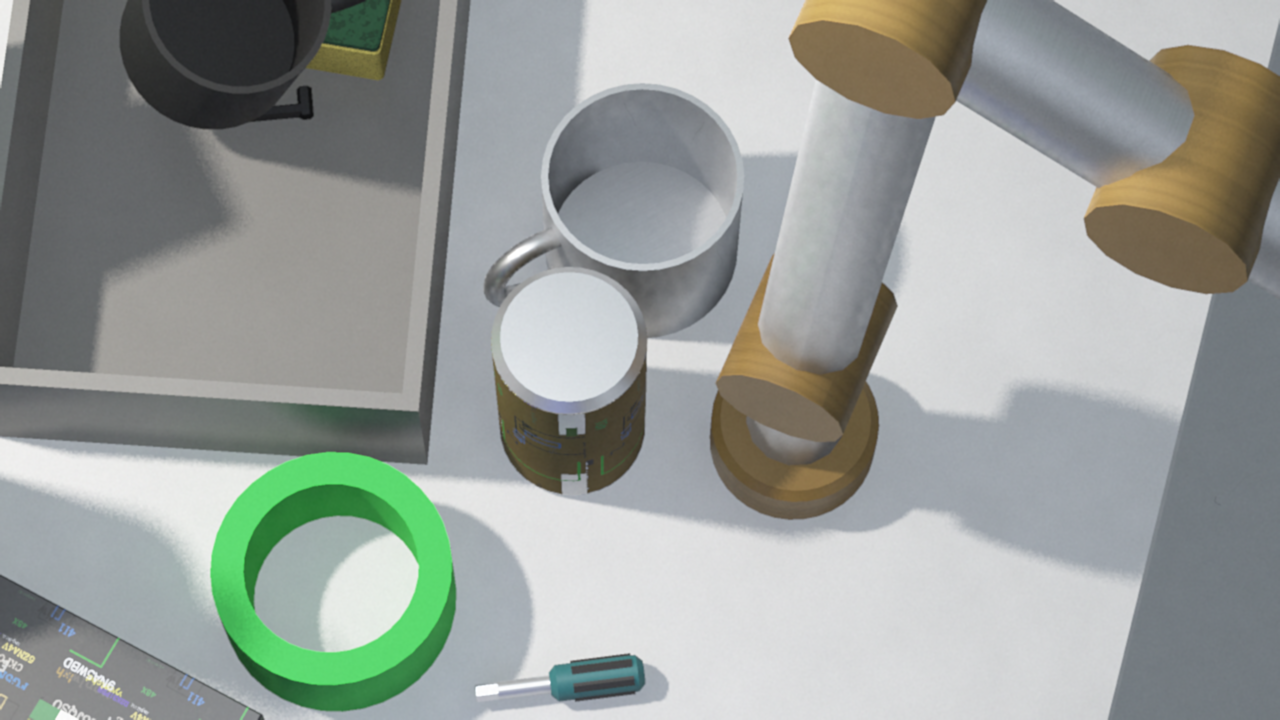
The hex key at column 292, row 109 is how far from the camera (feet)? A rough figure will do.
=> 5 feet
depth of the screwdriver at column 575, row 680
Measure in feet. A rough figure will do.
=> 5 feet
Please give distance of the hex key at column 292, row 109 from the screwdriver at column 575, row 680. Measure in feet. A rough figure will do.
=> 1 foot
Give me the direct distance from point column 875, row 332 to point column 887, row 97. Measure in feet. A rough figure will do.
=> 1 foot
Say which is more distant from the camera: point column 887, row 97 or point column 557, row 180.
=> Point column 557, row 180
